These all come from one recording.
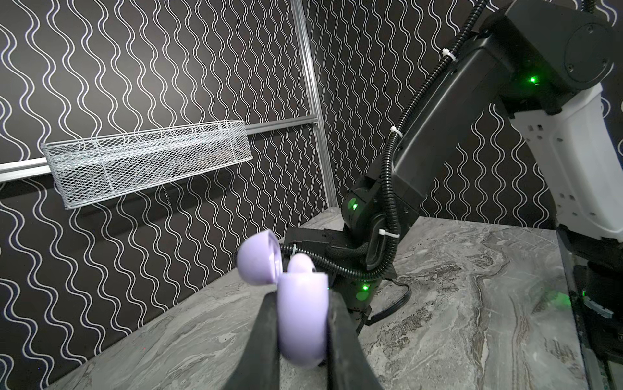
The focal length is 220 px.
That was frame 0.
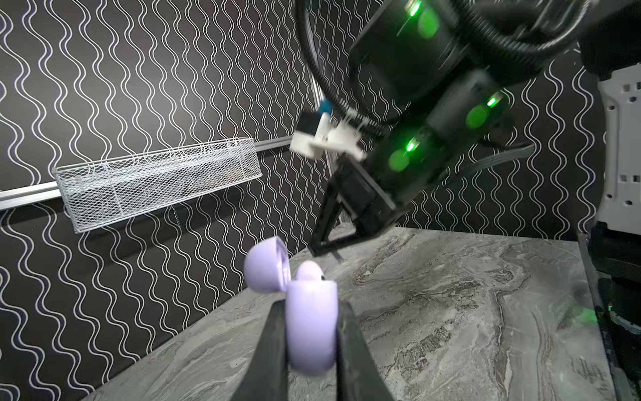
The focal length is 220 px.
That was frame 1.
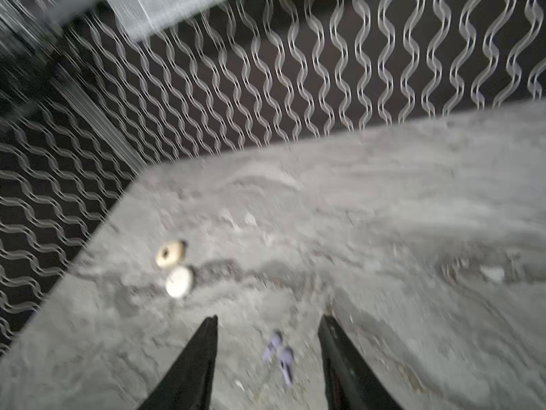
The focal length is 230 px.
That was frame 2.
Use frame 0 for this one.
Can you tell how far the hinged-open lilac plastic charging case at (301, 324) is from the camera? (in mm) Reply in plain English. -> Roughly 74 mm from the viewpoint.
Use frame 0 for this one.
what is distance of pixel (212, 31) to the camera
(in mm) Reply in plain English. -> I'd estimate 704 mm.
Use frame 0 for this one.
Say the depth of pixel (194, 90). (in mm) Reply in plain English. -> That's 666 mm.
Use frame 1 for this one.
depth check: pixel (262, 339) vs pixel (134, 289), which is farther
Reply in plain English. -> Pixel (134, 289) is more distant.
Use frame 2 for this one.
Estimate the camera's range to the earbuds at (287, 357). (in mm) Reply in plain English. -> Depth: 292 mm.
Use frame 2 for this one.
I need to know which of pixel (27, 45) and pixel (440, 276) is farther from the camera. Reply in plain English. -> It would be pixel (27, 45).
